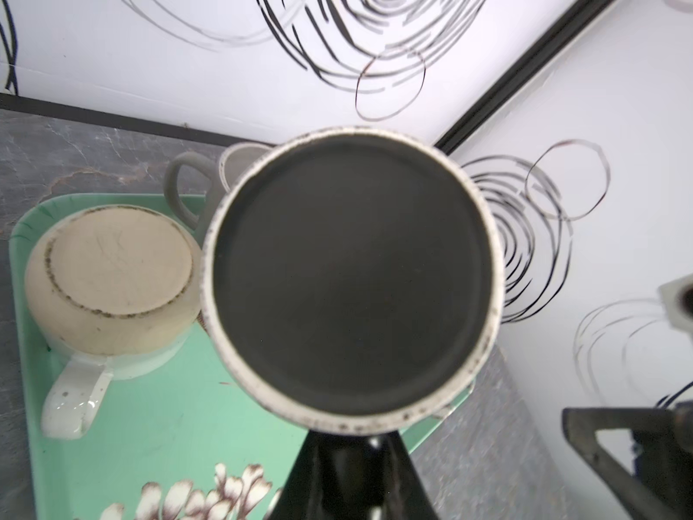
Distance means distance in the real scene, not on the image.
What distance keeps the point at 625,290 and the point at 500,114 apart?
1.162 feet

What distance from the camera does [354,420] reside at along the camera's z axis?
0.06 m

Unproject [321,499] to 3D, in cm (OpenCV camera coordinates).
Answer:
(-0.5, 4.7, 6.1)

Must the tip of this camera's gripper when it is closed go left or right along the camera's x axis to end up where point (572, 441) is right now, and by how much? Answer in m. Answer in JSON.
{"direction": "right", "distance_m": 0.115}

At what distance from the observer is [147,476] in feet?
0.66

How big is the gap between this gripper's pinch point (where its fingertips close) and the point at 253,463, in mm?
193

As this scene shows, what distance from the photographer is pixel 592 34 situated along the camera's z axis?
17.48 inches

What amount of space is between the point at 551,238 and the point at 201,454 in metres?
0.58

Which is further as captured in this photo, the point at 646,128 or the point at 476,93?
the point at 476,93

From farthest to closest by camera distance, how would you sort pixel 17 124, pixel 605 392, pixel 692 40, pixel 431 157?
pixel 605 392 > pixel 692 40 > pixel 17 124 > pixel 431 157

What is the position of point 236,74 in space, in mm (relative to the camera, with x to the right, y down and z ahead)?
(-131, -207, 354)

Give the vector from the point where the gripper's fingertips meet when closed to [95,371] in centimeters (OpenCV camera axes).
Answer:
(-14.7, 0.8, 7.7)

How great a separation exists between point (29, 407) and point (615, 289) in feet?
2.19

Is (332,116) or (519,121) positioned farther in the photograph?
(519,121)

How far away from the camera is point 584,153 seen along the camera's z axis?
46.2cm

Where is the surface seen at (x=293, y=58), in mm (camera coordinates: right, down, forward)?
(-64, -233, 364)

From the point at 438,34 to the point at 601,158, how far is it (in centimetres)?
31.0

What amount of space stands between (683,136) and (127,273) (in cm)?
63.7

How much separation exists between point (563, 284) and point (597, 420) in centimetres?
42.1

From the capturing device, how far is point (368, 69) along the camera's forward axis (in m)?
0.41

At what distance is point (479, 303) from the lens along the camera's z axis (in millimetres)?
69

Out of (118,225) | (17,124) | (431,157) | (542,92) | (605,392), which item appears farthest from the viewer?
(542,92)

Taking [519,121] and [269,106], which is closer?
[269,106]

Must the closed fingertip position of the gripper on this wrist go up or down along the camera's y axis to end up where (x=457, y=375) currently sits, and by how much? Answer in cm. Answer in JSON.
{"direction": "up", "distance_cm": 2.8}

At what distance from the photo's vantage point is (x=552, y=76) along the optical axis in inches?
19.16

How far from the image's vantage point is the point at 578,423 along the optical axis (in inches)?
5.86

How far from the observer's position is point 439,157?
80mm
